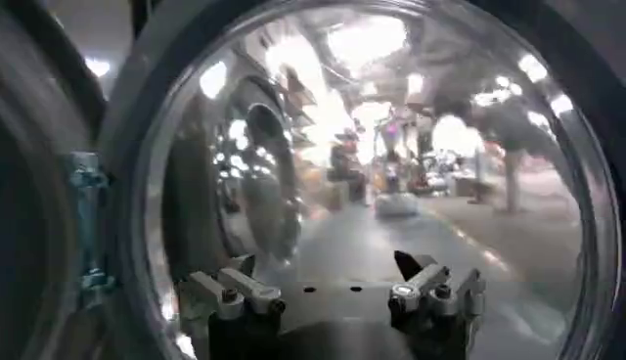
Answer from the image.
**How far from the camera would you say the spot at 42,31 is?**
About 12.7 inches

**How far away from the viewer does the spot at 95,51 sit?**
About 14.5 inches

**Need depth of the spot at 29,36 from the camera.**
About 12.5 inches

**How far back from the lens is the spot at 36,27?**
About 12.5 inches

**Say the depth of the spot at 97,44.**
About 14.6 inches

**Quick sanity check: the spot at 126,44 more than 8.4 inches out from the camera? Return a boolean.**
True

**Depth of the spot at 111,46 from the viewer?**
About 15.4 inches

